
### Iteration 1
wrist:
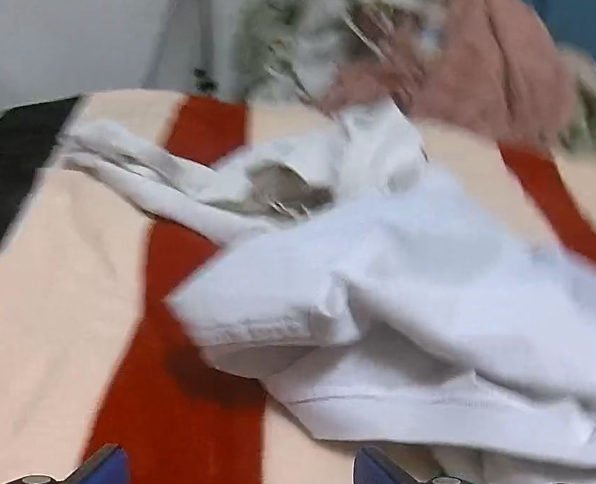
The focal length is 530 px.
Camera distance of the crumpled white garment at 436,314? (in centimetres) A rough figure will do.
21 cm
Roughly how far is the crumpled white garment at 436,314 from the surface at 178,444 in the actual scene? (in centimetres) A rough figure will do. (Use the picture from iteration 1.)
12 cm

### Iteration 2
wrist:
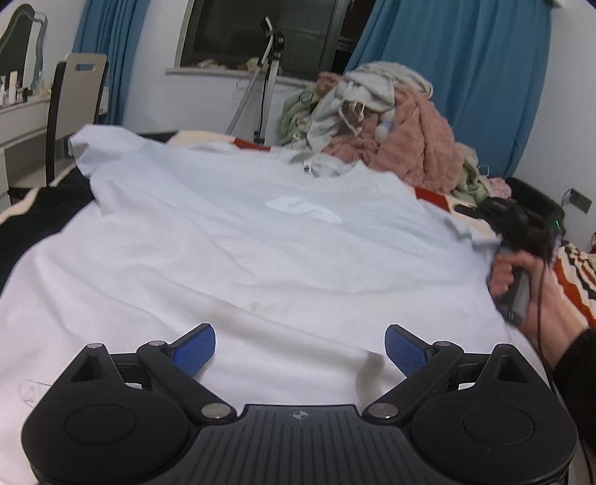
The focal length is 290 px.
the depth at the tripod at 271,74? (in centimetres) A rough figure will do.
115 cm
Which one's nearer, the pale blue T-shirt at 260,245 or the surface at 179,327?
The surface at 179,327
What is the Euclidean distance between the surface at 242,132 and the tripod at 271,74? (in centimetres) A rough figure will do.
37 cm

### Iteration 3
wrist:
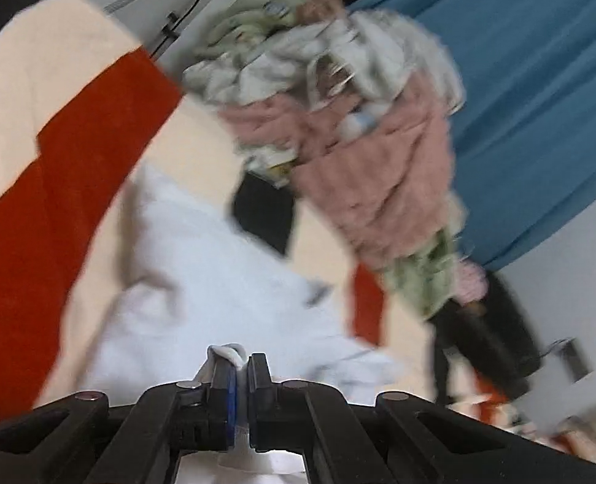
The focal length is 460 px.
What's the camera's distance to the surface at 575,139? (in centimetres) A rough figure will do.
175 cm
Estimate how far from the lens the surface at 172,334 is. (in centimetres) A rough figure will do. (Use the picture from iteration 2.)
16 cm
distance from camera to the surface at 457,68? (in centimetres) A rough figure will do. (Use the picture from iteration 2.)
134 cm
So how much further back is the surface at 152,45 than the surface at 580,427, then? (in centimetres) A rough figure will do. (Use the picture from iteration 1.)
139 cm
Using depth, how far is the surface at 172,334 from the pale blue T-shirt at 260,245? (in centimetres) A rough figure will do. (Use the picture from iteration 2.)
12 cm
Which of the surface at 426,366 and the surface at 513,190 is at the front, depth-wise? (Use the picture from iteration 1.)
The surface at 426,366
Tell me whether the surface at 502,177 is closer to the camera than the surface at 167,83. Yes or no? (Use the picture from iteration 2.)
No
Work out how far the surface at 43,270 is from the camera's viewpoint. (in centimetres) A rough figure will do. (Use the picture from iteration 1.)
31 cm
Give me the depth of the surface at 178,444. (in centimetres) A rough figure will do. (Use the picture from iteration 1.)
21 cm
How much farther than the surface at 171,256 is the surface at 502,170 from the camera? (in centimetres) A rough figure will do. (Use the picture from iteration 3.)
151 cm
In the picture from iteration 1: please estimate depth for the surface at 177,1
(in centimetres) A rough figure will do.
137 cm
